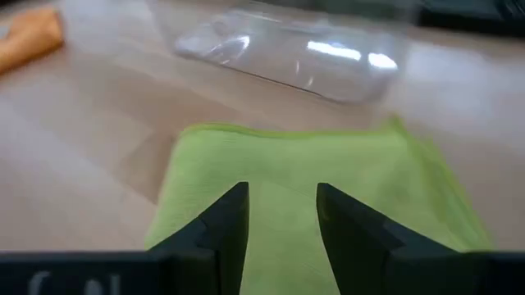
If the lime green microfiber towel located at <383, 166> gets towed away from the middle of the image, which side goes first, left or right?
A. right B. left
A. right
Pushing the orange towel located at <35, 35> from its right side in the image, would it travel toward the edge or the middle of the photo?
A. the edge B. the middle
A. the edge
Which vertical line of a 3x3 composition grid lies farther from the lime green microfiber towel located at <383, 166>: right or left?
A. right B. left
B. left
